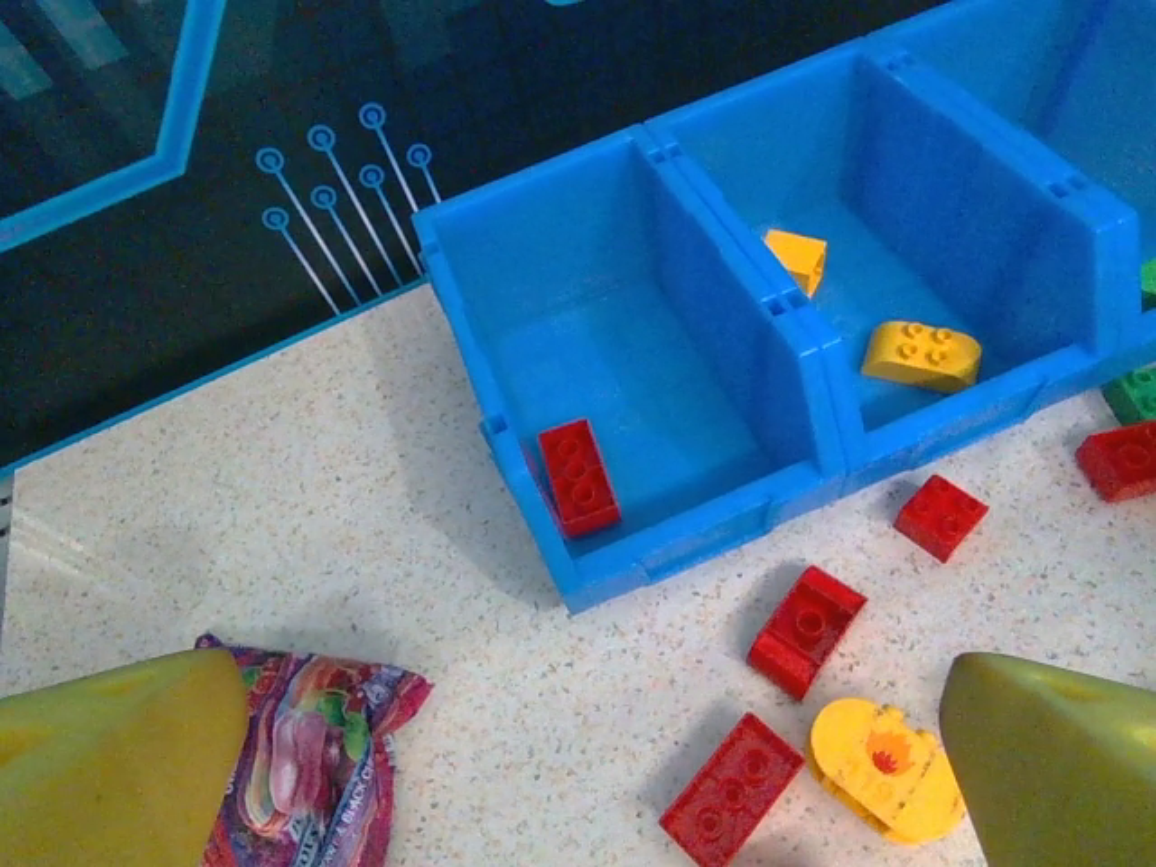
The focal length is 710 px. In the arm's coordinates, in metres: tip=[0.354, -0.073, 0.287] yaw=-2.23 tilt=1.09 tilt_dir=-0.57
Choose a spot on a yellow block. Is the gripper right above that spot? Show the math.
Yellow block: at (885, 768)
Going straight down, the gripper lands at: (684, 849)
Gap right in the picture ~ 0.086 m
Gap up in the picture ~ 0.028 m
Picture right, in the arm's axes = (cos(yaw), sin(yaw)) = (cos(-2.23), sin(-2.23)) = (-0.612, -0.790)
Picture up, in the arm's axes = (-sin(yaw), cos(yaw)) = (0.790, -0.612)
Move = gap right * picture right + gap up * picture up = 0.086 * (-0.612, -0.790) + 0.028 * (0.790, -0.612) = (-0.031, -0.085) m
Target = tip + move = (0.354, -0.073) + (-0.031, -0.085) = (0.323, -0.158) m
Distance to move = sqrt((-0.031)**2 + (-0.085)**2) = 0.090 m
Lined up (within 0.02 m)? 0.090 >= 0.02, so no
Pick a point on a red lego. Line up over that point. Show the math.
Red lego: at (748, 772)
Going straight down, the gripper lands at: (684, 849)
Gap right in the picture ~ 0.030 m
Gap up in the picture ~ 0.030 m
Picture right, in the arm's axes = (cos(yaw), sin(yaw)) = (cos(-2.23), sin(-2.23)) = (-0.612, -0.790)
Picture up, in the arm's axes = (-sin(yaw), cos(yaw)) = (0.790, -0.612)
Move = gap right * picture right + gap up * picture up = 0.030 * (-0.612, -0.790) + 0.030 * (0.790, -0.612) = (0.005, -0.042) m
Target = tip + move = (0.354, -0.073) + (0.005, -0.042) = (0.359, -0.115) m
Distance to move = sqrt(0.005**2 + (-0.042)**2) = 0.042 m
Already lined up (within 0.02 m)? 0.042 >= 0.02, so no
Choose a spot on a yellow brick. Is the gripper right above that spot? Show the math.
Yellow brick: at (913, 353)
Going straight down, the gripper lands at: (684, 849)
Gap right in the picture ~ 0.150 m
Gap up in the picture ~ 0.250 m
Picture right, in the arm's axes = (cos(yaw), sin(yaw)) = (cos(-2.23), sin(-2.23)) = (-0.612, -0.790)
Picture up, in the arm's axes = (-sin(yaw), cos(yaw)) = (0.790, -0.612)
Move = gap right * picture right + gap up * picture up = 0.150 * (-0.612, -0.790) + 0.250 * (0.790, -0.612) = (0.106, -0.271) m
Target = tip + move = (0.354, -0.073) + (0.106, -0.271) = (0.460, -0.344) m
Distance to move = sqrt(0.106**2 + (-0.271)**2) = 0.291 m
Lined up (within 0.02 m)? 0.291 >= 0.02, so no
